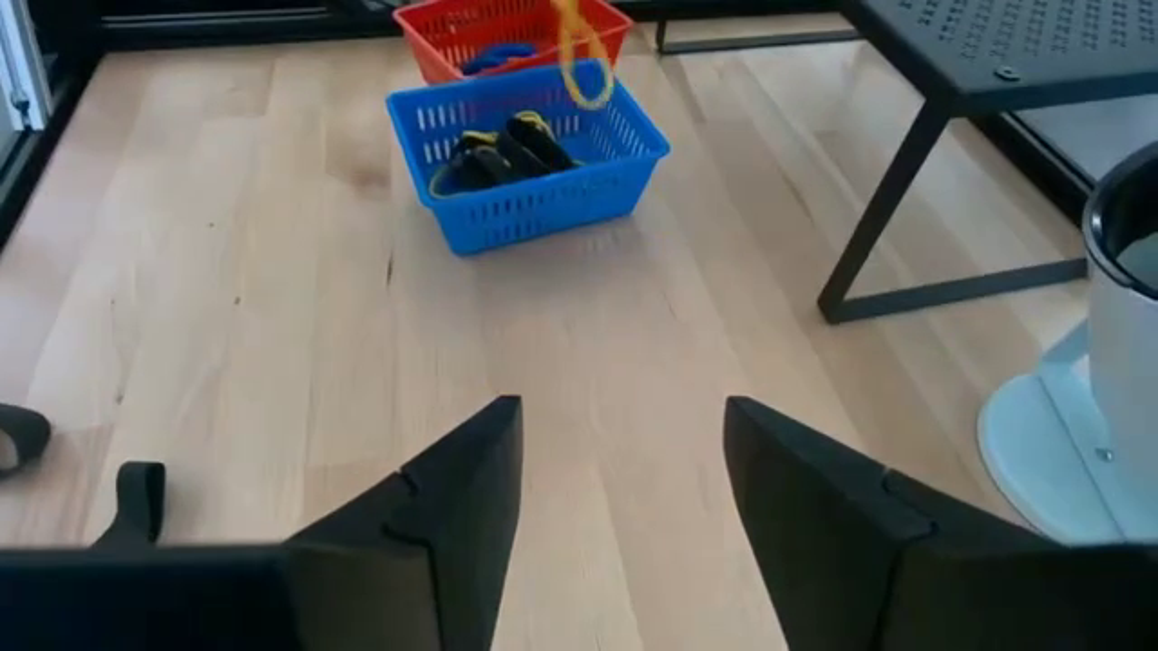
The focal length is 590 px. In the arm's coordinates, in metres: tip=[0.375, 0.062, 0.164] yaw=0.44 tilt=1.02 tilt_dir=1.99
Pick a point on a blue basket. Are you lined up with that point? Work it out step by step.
Blue basket: pixel (525, 154)
Where the gripper would land if lowered straight down: (592, 624)
Error right in the image ≈ -0.041 m
Error up in the image ≈ 0.261 m
Image right, in the arm's axes = (cos(yaw), sin(yaw)) = (cos(0.44), sin(0.44)) = (0.905, 0.426)
Image up, in the arm's axes = (-sin(yaw), cos(yaw)) = (-0.426, 0.905)
Move = error right · image right + error up · image up = -0.041 · (0.905, 0.426) + 0.261 · (-0.426, 0.905) = (-0.148, 0.219) m
Target = tip + move = (0.375, 0.062) + (-0.148, 0.219) = (0.227, 0.281) m
Length of the move = √((-0.148)² + 0.219²) = 0.264 m
Lined up (within 0.02 m)? 0.264 ≥ 0.02, so no
